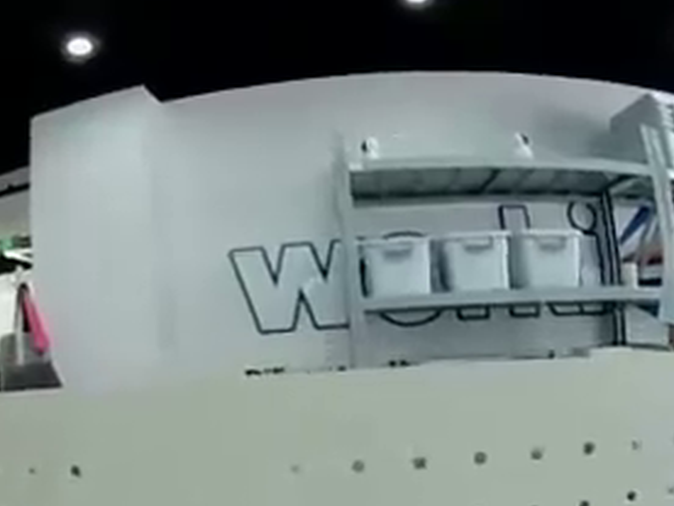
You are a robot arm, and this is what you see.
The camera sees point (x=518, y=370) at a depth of 20 centimetres.
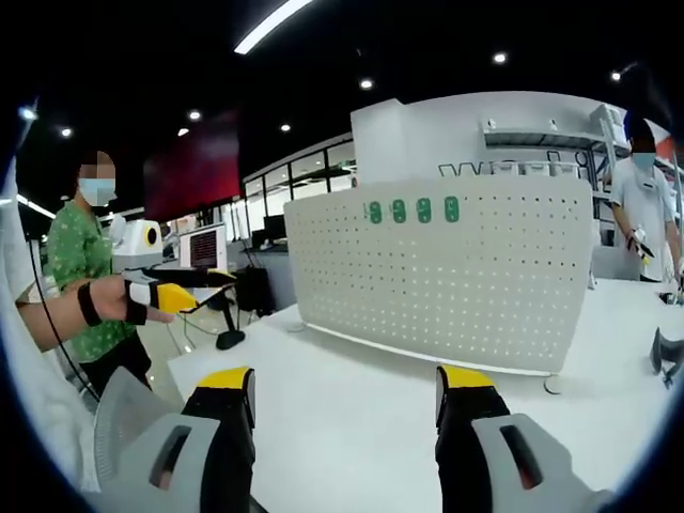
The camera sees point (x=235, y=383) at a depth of 8 centimetres.
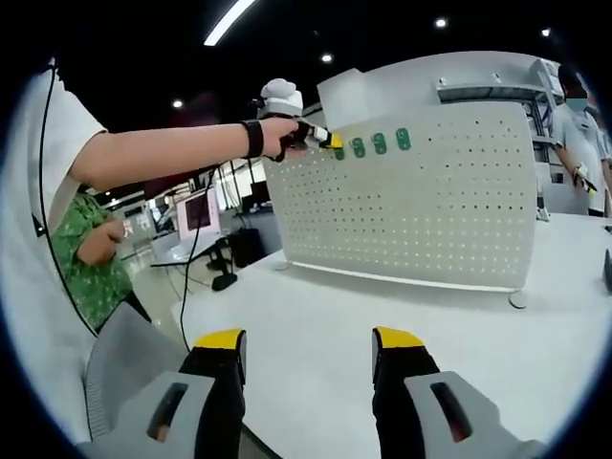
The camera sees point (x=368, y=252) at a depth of 48 centimetres.
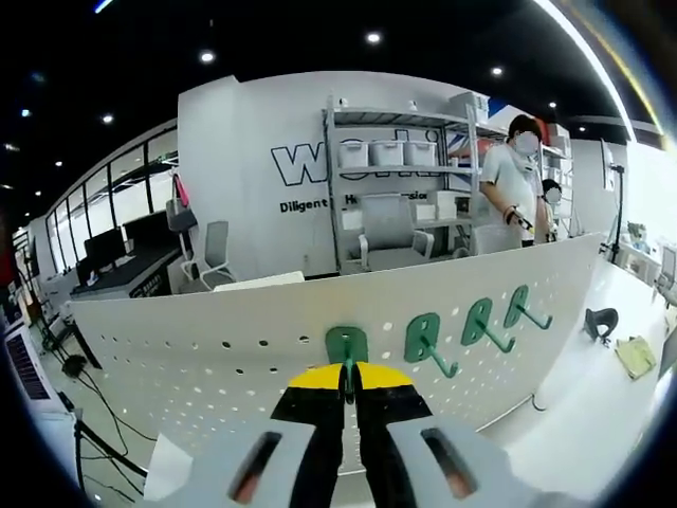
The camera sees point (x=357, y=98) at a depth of 209 centimetres.
